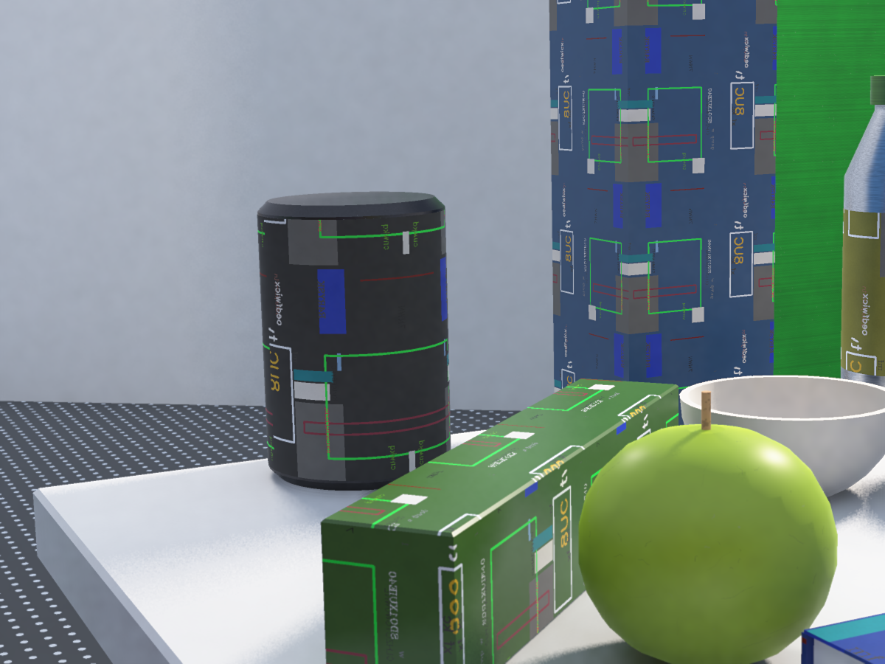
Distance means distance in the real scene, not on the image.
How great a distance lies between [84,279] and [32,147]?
0.373 m

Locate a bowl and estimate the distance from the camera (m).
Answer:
(810, 440), 0.546 m

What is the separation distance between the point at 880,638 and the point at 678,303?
0.895 feet

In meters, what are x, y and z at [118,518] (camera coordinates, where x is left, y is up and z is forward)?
(0.119, -0.068, 0.572)

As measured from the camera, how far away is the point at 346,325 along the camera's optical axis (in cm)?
58.7

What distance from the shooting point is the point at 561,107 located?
66.7cm

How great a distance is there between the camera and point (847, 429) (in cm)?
54.7

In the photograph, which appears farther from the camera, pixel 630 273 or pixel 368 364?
pixel 630 273

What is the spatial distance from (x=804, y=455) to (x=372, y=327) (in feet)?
0.541

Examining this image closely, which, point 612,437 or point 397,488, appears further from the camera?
point 612,437

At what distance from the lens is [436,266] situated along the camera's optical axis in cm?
60.5

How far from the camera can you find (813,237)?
2.082m

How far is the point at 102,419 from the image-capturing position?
3983 millimetres

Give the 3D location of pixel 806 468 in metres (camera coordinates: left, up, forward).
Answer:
(-0.096, -0.036, 0.411)

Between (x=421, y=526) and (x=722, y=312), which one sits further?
(x=722, y=312)

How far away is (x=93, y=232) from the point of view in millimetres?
4112

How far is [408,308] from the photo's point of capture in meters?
0.594

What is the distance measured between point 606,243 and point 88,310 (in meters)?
3.650
